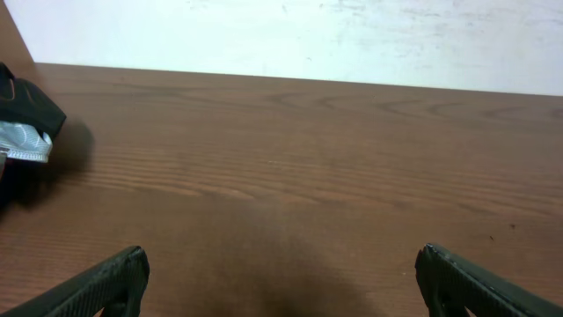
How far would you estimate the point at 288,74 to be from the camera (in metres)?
0.598

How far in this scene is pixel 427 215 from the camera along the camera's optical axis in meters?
0.323

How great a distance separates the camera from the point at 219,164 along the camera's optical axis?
37.3 cm

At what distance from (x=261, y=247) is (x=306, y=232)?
1.94 inches

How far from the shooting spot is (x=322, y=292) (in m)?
0.247

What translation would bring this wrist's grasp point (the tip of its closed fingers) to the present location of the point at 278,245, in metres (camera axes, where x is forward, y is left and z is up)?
(0.187, 0.005, -0.051)

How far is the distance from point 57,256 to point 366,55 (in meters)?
0.567

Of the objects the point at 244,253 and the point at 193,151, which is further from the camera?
the point at 193,151

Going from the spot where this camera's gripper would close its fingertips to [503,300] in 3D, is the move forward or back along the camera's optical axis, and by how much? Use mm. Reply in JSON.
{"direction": "back", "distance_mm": 35}

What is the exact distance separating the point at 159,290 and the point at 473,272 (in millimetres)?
244

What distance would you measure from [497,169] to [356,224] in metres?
0.243

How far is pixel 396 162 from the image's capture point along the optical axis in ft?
1.300

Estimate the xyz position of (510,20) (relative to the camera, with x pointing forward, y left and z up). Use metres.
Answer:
(0.522, -0.418, 0.255)

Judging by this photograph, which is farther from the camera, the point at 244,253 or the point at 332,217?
the point at 332,217

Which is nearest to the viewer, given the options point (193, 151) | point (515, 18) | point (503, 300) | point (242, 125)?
point (503, 300)

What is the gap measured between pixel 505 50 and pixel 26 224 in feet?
2.603

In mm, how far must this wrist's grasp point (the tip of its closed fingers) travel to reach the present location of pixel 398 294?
203

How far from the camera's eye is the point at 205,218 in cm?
30.3

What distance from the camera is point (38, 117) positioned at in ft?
0.934

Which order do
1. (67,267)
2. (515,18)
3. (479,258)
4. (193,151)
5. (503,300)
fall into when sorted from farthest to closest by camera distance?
1. (515,18)
2. (193,151)
3. (479,258)
4. (67,267)
5. (503,300)

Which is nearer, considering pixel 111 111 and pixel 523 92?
pixel 111 111

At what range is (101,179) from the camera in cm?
34.2

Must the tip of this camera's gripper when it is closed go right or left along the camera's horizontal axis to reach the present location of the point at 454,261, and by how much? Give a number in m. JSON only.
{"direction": "right", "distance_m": 0.048}

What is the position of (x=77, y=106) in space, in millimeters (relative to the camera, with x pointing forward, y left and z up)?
(470, 343, 86)

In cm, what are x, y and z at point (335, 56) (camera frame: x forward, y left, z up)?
(57.2, -10.3, 20.5)

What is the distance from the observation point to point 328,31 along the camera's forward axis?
1.783 ft

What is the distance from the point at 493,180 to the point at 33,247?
1.734 feet
